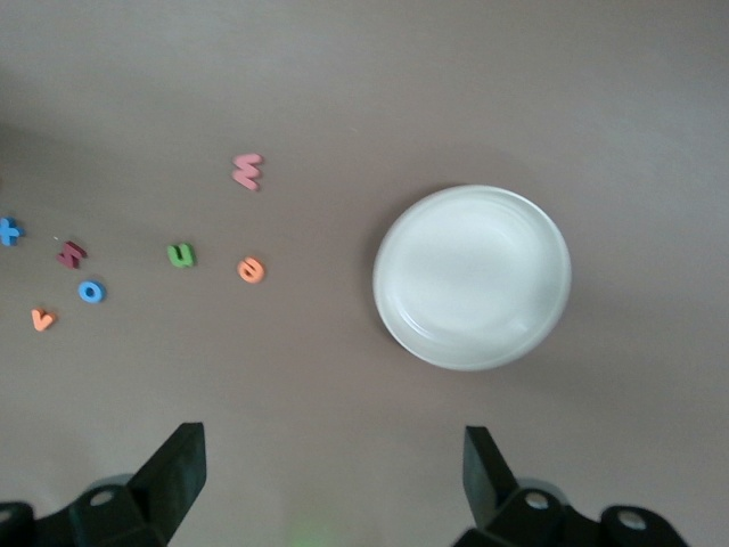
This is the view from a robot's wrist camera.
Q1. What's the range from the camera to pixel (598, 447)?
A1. It's about 53.4 centimeters away.

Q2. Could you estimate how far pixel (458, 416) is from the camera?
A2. Around 52.8 centimeters.

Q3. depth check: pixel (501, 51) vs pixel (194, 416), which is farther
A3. Pixel (194, 416), I'd say.

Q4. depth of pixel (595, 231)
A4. Roughly 45.6 centimeters.

